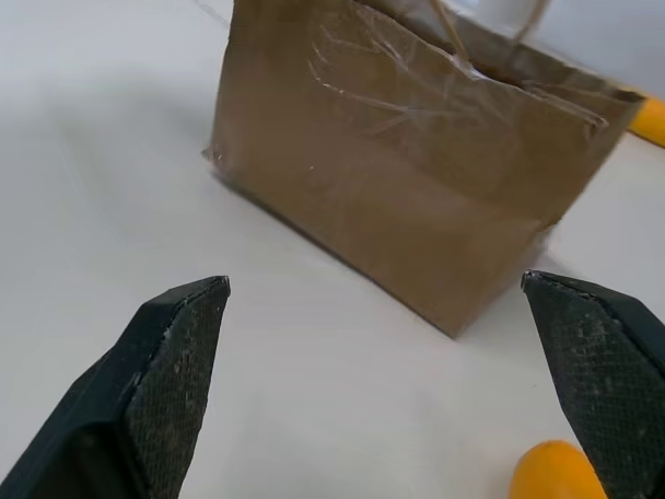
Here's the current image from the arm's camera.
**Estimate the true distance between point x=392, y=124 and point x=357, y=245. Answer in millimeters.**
73 mm.

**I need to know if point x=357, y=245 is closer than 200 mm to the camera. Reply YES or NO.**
NO.

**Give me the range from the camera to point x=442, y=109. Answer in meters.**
0.201 m.

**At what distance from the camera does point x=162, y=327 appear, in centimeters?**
6.9 cm.

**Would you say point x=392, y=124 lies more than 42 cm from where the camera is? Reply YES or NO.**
NO.

